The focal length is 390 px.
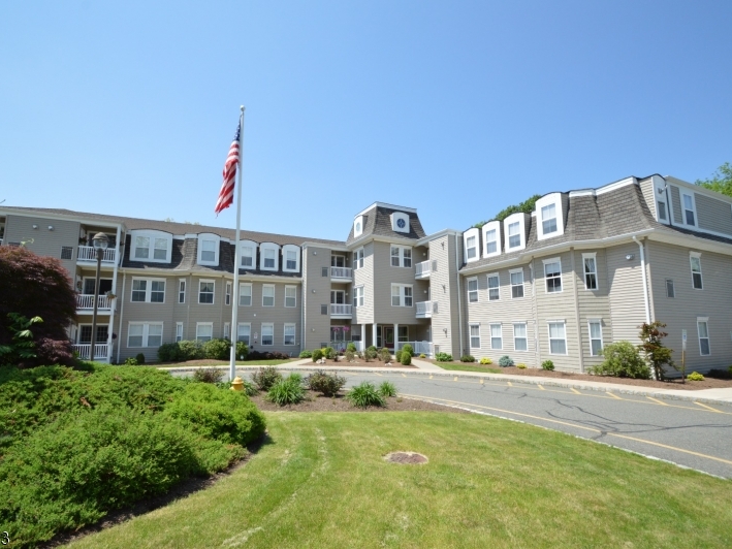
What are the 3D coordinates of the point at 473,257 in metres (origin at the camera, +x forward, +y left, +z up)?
(27.67, -7.60, 1.19)

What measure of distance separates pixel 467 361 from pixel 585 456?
19.6 m

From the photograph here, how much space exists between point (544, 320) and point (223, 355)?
2066 centimetres

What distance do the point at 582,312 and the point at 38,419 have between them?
849 inches

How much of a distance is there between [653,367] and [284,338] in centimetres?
2368

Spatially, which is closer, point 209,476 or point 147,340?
point 209,476

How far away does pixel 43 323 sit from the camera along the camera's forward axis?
840 cm

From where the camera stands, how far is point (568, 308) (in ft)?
67.5

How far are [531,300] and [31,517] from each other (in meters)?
23.3

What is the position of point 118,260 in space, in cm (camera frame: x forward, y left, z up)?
(2524, 1662, 92)

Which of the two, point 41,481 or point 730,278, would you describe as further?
point 730,278

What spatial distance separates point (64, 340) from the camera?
8.68 metres

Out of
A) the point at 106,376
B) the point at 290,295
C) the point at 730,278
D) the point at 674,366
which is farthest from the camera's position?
the point at 290,295

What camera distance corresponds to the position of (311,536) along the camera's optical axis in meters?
3.90

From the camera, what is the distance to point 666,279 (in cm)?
1912

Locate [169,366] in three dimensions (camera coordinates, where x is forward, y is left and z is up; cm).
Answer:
(2210, 1147, -541)

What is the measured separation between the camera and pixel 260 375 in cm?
1247

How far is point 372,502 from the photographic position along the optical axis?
185 inches

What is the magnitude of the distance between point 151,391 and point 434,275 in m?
23.9

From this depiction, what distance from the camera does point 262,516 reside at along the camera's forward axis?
14.0 feet

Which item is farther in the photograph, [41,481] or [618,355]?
[618,355]

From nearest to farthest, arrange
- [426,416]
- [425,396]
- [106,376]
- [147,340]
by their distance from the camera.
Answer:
[106,376] → [426,416] → [425,396] → [147,340]

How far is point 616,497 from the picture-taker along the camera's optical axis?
501 cm
